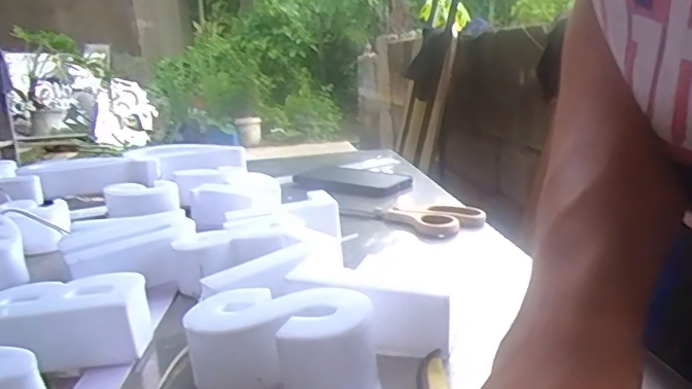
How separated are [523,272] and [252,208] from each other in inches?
11.33

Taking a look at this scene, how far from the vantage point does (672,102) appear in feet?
0.663

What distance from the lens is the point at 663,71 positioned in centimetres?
20.1

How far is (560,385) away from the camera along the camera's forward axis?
14.2 centimetres

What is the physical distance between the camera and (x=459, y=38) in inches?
87.94

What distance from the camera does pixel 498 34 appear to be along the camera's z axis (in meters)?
2.309

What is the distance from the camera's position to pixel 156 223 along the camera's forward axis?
542 mm

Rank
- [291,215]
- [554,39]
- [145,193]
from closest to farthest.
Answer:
[291,215] → [145,193] → [554,39]

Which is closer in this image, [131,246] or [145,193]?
[131,246]

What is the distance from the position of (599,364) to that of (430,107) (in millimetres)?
2086

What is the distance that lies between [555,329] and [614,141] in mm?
90

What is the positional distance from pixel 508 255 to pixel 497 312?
61mm

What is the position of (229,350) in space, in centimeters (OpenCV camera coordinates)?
(-6.6, 8.8, 32.7)

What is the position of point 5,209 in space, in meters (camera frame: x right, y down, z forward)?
(-0.377, 0.017, 0.643)

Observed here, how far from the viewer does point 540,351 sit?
0.156m

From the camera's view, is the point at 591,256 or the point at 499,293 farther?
the point at 499,293

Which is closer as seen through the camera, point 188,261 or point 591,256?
point 591,256

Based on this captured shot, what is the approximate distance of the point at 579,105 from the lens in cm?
24.3

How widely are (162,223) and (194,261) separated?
3.86 inches

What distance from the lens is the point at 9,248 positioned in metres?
0.522

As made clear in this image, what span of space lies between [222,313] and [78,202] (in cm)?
51.7

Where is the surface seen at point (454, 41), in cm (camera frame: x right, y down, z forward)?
(41.4, -58.3, 221.4)

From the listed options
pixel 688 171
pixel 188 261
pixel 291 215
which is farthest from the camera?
pixel 291 215
